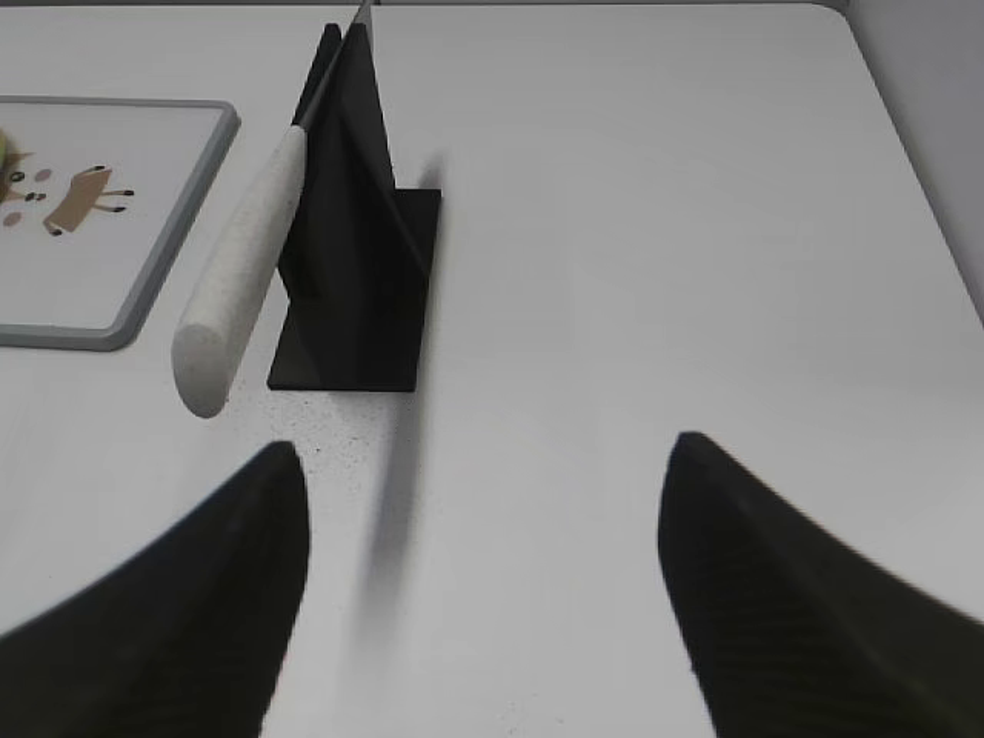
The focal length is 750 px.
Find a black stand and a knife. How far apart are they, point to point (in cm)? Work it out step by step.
Black stand: at (363, 231), depth ~ 39.0 cm
Knife: at (246, 262), depth ~ 25.0 cm
Offset across the image ~ 3.4 cm
Depth offset = 39.0 - 25.0 = 14.0 cm
Distance = sqrt(offset across the image**2 + depth offset**2) = sqrt(3.4**2 + 14.0**2) = 14.4 cm
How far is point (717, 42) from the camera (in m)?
0.58
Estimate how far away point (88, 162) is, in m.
0.51
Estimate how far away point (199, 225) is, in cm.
47.9
